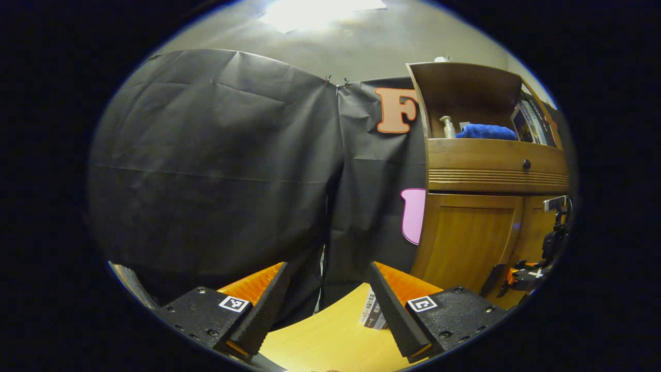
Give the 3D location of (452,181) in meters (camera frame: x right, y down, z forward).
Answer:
(0.277, -0.011, 0.304)

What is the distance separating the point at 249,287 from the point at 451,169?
1.387 ft

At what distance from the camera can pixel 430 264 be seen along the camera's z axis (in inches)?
12.27

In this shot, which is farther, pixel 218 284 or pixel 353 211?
pixel 353 211

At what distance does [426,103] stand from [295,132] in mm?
695

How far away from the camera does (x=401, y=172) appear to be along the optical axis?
2.429ft

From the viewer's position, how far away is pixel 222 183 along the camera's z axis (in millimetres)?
413

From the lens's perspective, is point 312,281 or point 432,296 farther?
point 312,281

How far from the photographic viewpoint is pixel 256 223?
1.574 feet

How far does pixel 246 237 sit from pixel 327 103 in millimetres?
858

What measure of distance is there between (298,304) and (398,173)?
88.0 cm

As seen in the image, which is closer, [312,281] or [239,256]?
[239,256]

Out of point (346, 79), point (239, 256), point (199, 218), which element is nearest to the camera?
point (199, 218)

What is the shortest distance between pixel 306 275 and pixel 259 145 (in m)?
0.640

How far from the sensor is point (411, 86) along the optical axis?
773mm

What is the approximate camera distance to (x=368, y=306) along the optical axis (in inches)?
16.00

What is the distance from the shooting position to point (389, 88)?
834 mm

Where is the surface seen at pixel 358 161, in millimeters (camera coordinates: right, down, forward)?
(133, -130, 778)

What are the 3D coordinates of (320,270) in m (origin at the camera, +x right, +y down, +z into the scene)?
(-0.050, 0.460, 0.691)

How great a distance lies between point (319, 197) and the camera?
2.131 feet

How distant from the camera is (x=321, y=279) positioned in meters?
0.698

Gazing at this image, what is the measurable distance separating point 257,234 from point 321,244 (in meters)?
0.321

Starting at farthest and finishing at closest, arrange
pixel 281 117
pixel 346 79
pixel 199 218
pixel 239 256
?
1. pixel 346 79
2. pixel 281 117
3. pixel 239 256
4. pixel 199 218
